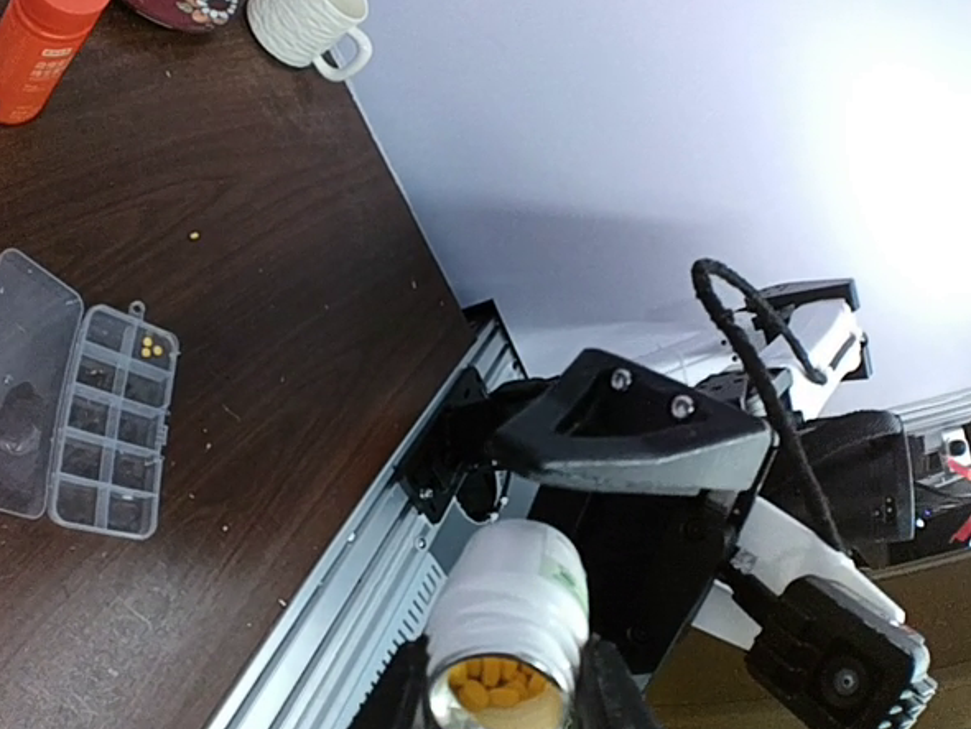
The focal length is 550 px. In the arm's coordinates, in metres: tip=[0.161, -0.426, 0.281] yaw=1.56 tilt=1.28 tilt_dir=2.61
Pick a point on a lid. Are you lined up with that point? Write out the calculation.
Lid: pixel (17, 344)
Spot straight below the gripper: (66, 618)
Error right in the picture ≈ -0.077 m
Error up in the picture ≈ 0.123 m
Picture right, in the arm's axes = (cos(yaw), sin(yaw)) = (cos(1.56), sin(1.56)) = (0.011, 1.000)
Picture up, in the arm's axes = (-sin(yaw), cos(yaw)) = (-1.000, 0.011)
Move = error right × picture right + error up × picture up = -0.077 × (0.011, 1.000) + 0.123 × (-1.000, 0.011) = (-0.124, -0.076) m
New position = tip + move = (0.161, -0.426) + (-0.124, -0.076) = (0.037, -0.502) m
Length of the move = √((-0.124)² + (-0.076)²) = 0.145 m
Lined up (within 0.02 m)? 0.145 ≥ 0.02, so no
